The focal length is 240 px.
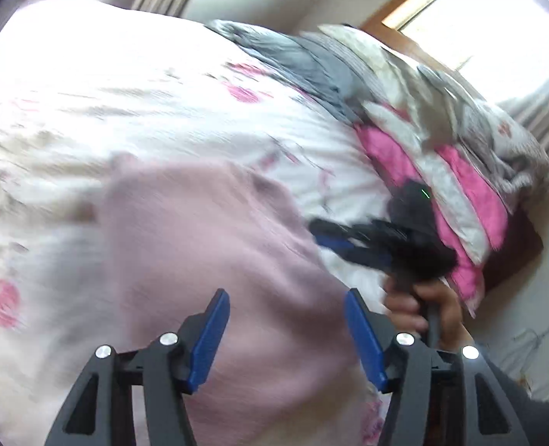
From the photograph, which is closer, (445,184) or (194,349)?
(194,349)

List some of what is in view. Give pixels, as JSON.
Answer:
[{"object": "floral sheet", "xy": [93, 98]}, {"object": "window", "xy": [479, 32]}, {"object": "pink sweater", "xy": [217, 260]}]

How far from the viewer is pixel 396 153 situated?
2.330 ft

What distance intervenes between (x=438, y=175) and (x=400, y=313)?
61.2 cm

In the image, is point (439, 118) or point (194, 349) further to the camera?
point (439, 118)

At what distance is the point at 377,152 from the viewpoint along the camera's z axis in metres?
0.74

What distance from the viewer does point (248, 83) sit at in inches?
19.32

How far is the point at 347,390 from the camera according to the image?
220 millimetres

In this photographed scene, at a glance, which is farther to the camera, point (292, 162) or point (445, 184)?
point (445, 184)

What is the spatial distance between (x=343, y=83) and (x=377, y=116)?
191 mm

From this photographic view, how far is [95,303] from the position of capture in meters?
0.14

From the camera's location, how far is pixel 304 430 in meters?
0.17

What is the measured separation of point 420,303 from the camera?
8.04 inches

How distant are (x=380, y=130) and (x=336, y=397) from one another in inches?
32.80

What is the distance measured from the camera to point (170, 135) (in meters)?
0.29

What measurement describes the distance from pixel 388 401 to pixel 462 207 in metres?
0.59

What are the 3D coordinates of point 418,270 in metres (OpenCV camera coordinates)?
(0.151, 0.048, 0.211)

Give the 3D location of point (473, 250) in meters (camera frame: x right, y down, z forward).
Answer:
(0.593, 0.073, 0.518)
